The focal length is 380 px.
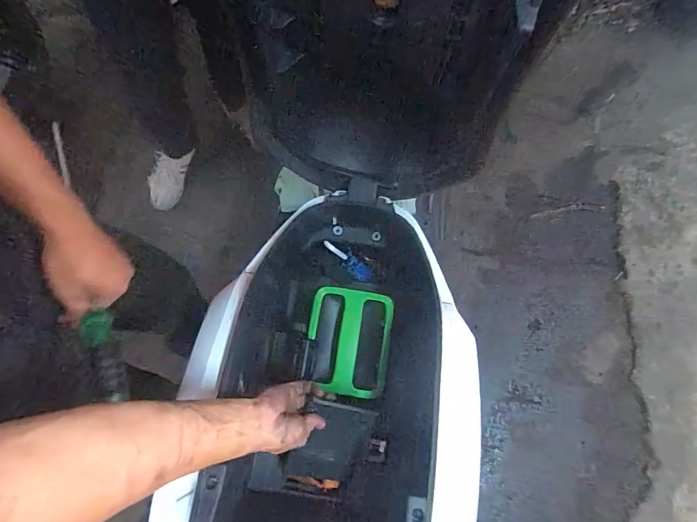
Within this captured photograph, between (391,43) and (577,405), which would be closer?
(391,43)

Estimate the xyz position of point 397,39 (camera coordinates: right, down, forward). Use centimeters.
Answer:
(5.1, -23.1, 39.6)

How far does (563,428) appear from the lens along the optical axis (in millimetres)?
1127

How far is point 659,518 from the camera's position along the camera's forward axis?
104.8 centimetres

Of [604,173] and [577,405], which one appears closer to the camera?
[577,405]

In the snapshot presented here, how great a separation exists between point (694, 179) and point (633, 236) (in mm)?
265

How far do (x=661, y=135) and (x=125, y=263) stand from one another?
1.57 meters

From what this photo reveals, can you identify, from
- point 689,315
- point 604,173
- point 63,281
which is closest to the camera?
point 63,281

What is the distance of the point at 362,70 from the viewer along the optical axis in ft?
1.47

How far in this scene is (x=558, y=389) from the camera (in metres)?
1.14

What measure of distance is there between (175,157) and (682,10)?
1718 mm

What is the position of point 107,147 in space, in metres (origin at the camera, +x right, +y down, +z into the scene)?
(-0.746, -0.351, 1.178)

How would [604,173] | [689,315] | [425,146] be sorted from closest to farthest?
[425,146]
[689,315]
[604,173]

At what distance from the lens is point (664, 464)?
42.23 inches

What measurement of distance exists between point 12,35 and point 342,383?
4.425 feet

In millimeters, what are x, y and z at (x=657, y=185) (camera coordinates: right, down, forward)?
(990, -242, 1219)

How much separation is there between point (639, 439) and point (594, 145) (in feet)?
3.00

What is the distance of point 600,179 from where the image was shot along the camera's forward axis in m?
1.24

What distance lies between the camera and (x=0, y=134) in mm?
328

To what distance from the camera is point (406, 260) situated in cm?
77.6

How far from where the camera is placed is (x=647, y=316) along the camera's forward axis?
113.4 cm

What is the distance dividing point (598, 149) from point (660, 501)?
1060 mm

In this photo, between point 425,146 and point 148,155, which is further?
point 148,155
